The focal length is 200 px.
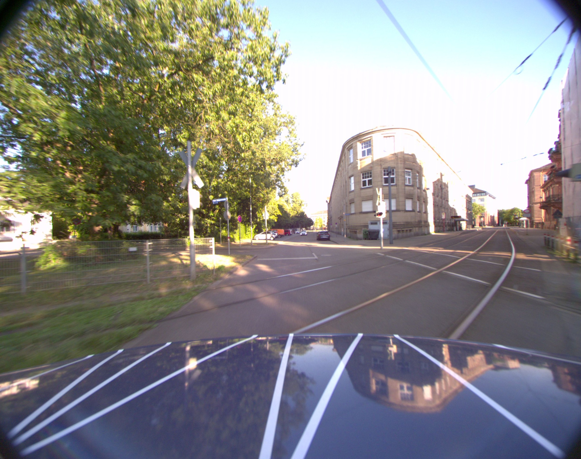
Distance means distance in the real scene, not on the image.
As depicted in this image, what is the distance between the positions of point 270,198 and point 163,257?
641 inches

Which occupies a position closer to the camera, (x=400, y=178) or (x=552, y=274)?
(x=552, y=274)

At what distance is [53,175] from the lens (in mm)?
7788

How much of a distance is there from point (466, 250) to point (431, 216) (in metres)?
26.9

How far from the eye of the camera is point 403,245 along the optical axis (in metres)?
18.1

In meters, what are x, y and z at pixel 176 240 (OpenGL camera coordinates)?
(-11.05, -0.81, -19.64)

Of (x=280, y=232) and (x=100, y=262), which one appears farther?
(x=280, y=232)

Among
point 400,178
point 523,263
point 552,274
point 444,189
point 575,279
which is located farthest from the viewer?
point 444,189

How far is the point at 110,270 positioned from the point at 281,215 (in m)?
46.3

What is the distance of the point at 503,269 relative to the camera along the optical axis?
24.9 feet

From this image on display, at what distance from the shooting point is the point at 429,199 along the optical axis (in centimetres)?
3585

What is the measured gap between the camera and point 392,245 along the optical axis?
62.2 feet

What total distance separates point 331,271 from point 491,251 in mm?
12019

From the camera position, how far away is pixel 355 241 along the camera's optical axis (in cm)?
2479

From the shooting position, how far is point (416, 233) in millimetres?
29588

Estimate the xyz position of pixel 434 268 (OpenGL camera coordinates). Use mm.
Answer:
(5511, -1422, -7889)

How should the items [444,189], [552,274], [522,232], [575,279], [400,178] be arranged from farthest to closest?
[444,189] > [522,232] > [400,178] > [552,274] > [575,279]

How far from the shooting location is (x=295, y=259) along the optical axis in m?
11.2

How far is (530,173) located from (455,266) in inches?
3252

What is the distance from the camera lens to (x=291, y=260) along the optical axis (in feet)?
36.3

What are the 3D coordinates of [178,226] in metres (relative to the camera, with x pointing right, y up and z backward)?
(-11.46, 0.58, -20.57)

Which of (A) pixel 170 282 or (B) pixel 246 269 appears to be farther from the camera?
(B) pixel 246 269

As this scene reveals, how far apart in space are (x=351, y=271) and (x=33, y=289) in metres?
10.1
